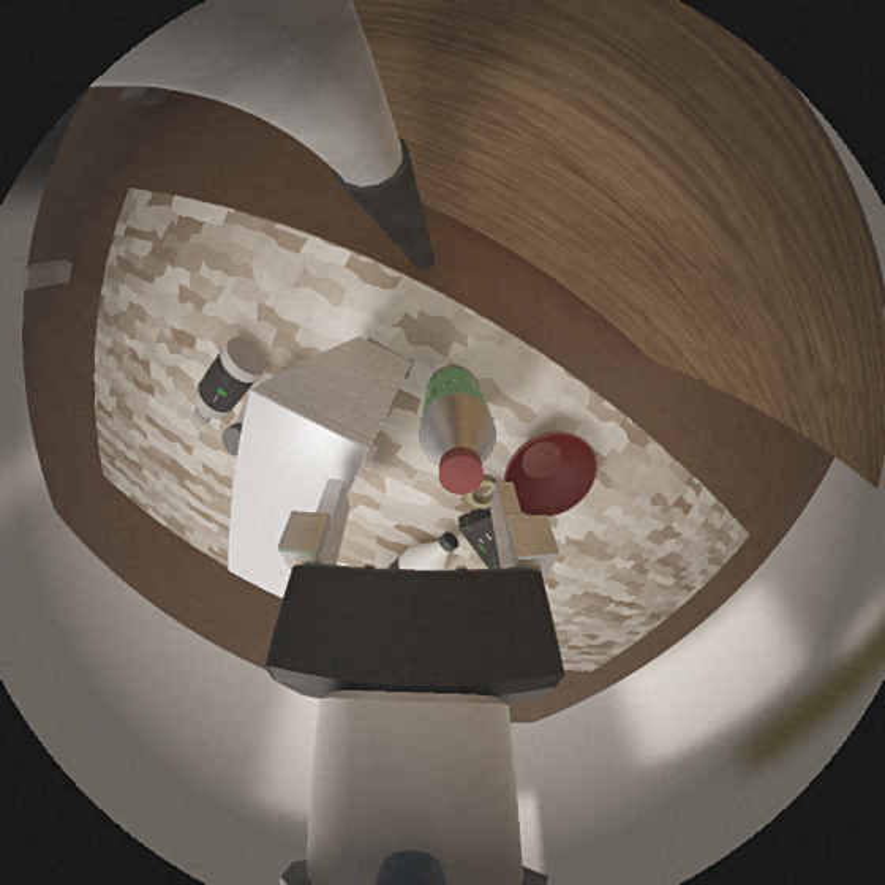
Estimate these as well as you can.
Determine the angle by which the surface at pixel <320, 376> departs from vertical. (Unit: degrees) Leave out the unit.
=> 0
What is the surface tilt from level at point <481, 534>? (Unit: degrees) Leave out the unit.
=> 0
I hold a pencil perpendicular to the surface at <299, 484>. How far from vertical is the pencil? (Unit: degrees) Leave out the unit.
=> 0
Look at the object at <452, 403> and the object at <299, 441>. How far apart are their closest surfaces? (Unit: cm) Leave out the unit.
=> 2.9
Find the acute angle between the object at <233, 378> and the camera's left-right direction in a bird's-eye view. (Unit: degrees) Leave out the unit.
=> 36
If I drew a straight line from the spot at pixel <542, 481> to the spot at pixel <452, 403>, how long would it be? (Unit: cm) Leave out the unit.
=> 24.9
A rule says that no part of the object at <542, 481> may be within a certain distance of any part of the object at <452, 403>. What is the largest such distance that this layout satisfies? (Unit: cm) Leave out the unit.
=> 6.2
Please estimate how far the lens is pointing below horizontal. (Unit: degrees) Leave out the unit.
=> 65
